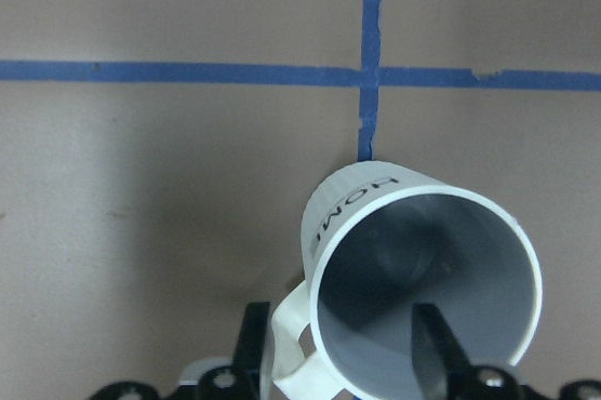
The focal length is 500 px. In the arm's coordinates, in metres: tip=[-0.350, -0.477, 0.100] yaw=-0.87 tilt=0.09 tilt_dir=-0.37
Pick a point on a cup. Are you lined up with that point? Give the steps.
Cup: pixel (396, 238)
Spot straight below the gripper: (310, 246)
Offset right in the picture ≈ 0.046 m
Offset up in the picture ≈ 0.003 m
Picture right, in the arm's axes = (cos(yaw), sin(yaw)) = (cos(-0.87), sin(-0.87)) = (0.645, -0.764)
Picture up, in the arm's axes = (-sin(yaw), cos(yaw)) = (0.764, 0.645)
Move = offset right × picture right + offset up × picture up = 0.046 × (0.645, -0.764) + 0.003 × (0.764, 0.645) = (0.032, -0.033) m
Target = tip + move = (-0.350, -0.477) + (0.032, -0.033) = (-0.318, -0.510) m
Length of the move = √(0.032² + (-0.033)²) = 0.046 m
Lined up (within 0.02 m)? 0.046 ≥ 0.02, so no
